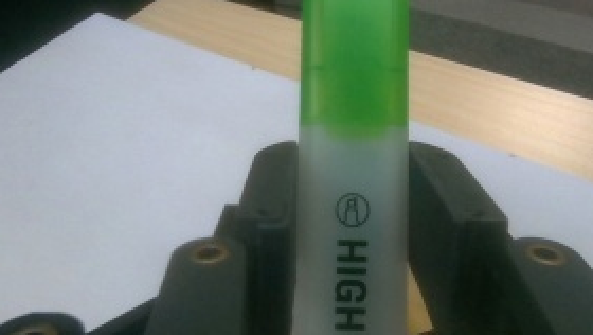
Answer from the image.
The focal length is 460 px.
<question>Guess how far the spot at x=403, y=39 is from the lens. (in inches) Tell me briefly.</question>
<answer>The spot at x=403, y=39 sits about 3.2 inches away.</answer>
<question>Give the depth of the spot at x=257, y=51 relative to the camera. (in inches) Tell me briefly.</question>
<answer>Depth: 16.1 inches.</answer>
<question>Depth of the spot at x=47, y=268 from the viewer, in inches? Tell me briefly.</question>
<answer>About 10.3 inches from the camera.</answer>
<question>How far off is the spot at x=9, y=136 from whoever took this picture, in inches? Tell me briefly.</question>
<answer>It's 13.4 inches away.</answer>
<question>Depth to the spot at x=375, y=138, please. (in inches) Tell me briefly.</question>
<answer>The camera is 3.1 inches from the spot at x=375, y=138.</answer>
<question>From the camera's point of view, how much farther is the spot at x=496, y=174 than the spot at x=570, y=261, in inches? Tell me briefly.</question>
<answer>Something like 7.9 inches.</answer>
